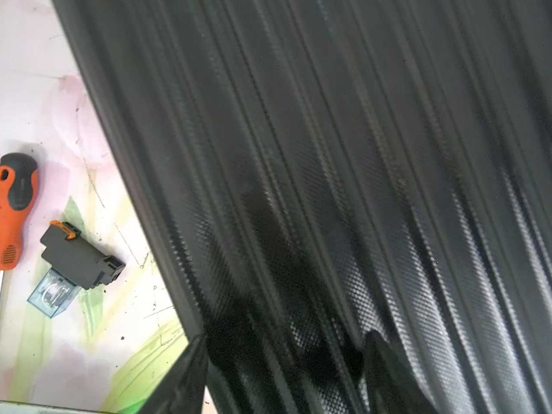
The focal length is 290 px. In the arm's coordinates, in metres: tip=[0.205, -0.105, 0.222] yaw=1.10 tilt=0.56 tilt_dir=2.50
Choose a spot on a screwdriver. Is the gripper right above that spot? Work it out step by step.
Screwdriver: pixel (17, 178)
Where the gripper would land: (265, 253)
Gap right in the image: about -0.225 m
Gap up in the image: about 0.070 m
Image right, in the arm's axes = (cos(yaw), sin(yaw)) = (cos(1.10), sin(1.10)) = (0.454, 0.891)
Image up, in the arm's axes = (-sin(yaw), cos(yaw)) = (-0.891, 0.454)
Move = gap right * image right + gap up * image up = -0.225 * (0.454, 0.891) + 0.070 * (-0.891, 0.454) = (-0.165, -0.169) m
New position = tip + move = (0.205, -0.105) + (-0.165, -0.169) = (0.040, -0.274) m
Length of the move = sqrt((-0.165)^2 + (-0.169)^2) = 0.236 m
Lined up (within 0.02 m)? 0.236 >= 0.02, so no
